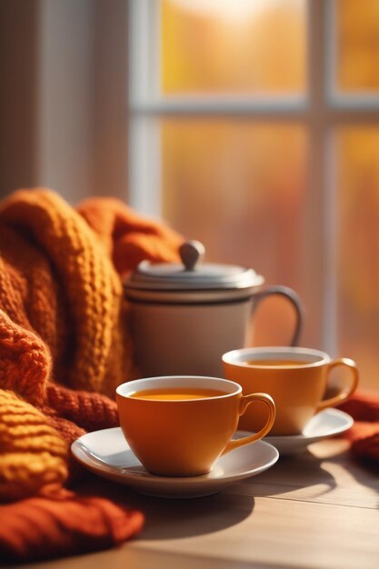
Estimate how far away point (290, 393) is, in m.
1.15
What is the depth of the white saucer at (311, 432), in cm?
117.4
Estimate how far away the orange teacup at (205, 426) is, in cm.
104.9
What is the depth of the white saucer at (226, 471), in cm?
107.3
